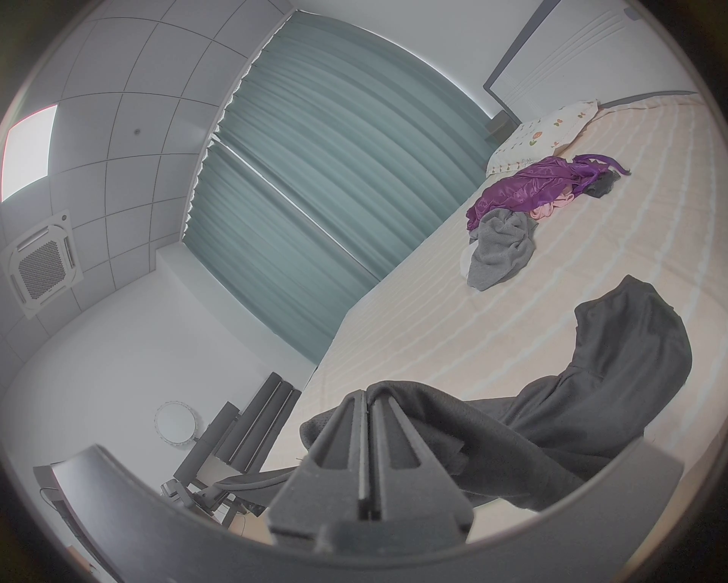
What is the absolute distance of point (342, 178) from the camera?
4.980ft

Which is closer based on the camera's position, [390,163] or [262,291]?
[390,163]

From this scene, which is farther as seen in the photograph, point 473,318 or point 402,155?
point 402,155

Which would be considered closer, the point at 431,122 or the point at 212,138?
the point at 431,122

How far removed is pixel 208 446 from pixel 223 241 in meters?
2.279

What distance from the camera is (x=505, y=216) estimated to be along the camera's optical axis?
394 mm

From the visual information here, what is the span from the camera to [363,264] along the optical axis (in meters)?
1.828

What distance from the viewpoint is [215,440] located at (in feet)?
4.412

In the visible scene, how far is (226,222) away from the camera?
6.429ft

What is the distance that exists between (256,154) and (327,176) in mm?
828

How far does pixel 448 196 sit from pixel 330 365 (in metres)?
1.491

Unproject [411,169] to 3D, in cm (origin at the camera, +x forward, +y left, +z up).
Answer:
(137.5, -37.6, 96.7)

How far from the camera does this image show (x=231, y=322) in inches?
87.80

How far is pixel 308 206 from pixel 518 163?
63.38 inches

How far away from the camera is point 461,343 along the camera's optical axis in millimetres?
373

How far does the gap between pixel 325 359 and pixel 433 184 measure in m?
1.516

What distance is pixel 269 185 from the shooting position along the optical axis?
1.666 metres

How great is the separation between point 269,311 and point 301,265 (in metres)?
0.885

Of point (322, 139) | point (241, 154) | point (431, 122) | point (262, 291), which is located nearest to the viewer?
point (431, 122)

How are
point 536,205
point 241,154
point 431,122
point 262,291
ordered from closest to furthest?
1. point 536,205
2. point 431,122
3. point 241,154
4. point 262,291

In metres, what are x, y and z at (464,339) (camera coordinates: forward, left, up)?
(0.377, -0.210, -0.098)

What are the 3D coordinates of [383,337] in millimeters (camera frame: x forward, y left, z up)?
(716, -74, -168)

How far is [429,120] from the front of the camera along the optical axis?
117.1 cm
